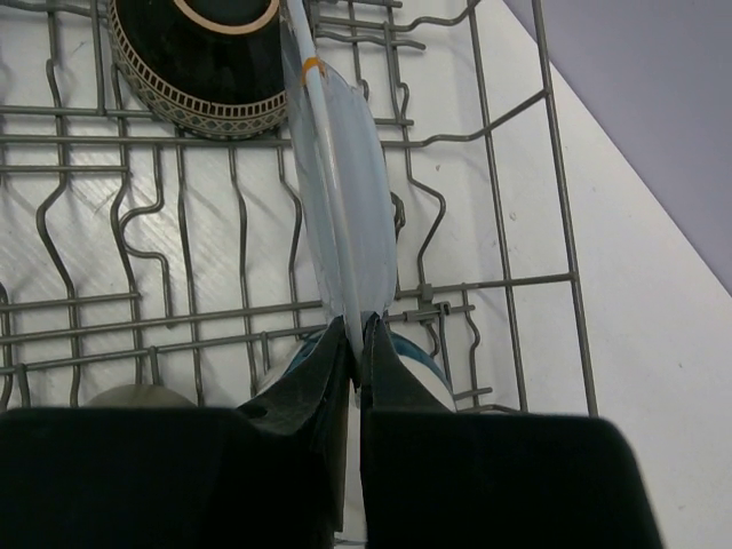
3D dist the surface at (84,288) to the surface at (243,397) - 10.3 cm
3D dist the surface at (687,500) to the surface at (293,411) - 44.1 cm
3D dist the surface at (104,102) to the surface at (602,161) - 36.0 cm
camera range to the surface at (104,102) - 23.9 cm
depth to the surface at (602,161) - 37.1 cm
